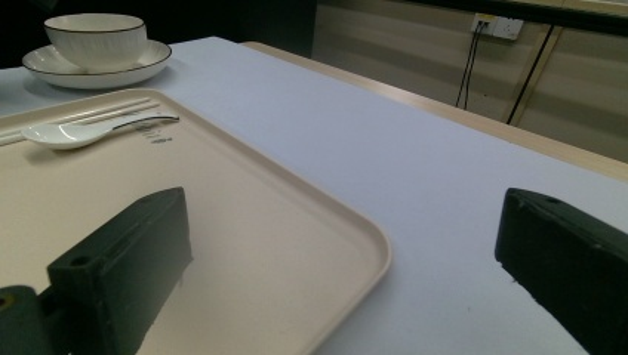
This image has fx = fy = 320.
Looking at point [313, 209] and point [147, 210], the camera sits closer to point [147, 210].
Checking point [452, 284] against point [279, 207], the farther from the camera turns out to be point [279, 207].
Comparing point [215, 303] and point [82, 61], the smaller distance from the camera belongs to point [215, 303].
